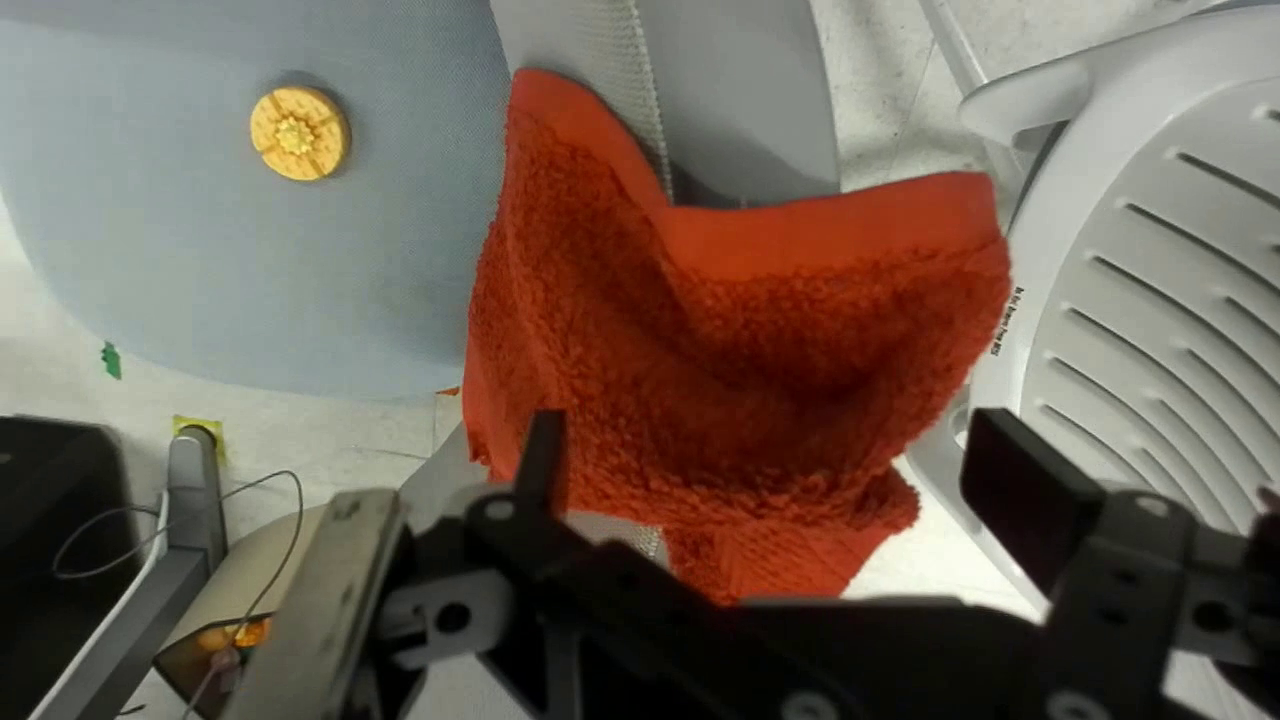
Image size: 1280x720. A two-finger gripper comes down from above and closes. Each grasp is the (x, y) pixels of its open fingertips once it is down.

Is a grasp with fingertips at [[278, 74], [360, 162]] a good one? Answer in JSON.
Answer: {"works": true}

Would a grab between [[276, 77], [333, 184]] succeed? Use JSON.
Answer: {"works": true}

